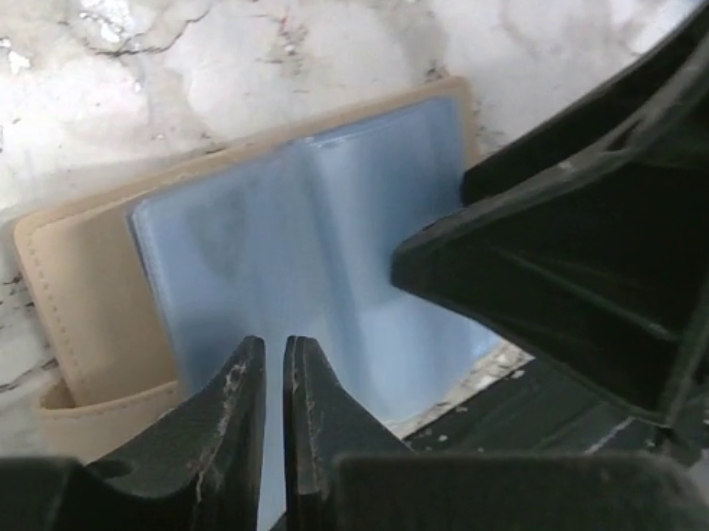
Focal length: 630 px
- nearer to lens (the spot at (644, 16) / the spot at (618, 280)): The spot at (618, 280).
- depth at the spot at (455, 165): 218mm.
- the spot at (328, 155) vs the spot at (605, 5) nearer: The spot at (328, 155).
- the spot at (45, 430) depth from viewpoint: 147mm.
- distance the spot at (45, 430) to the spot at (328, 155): 106mm.
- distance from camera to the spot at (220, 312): 162mm.
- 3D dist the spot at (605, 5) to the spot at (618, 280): 178mm.
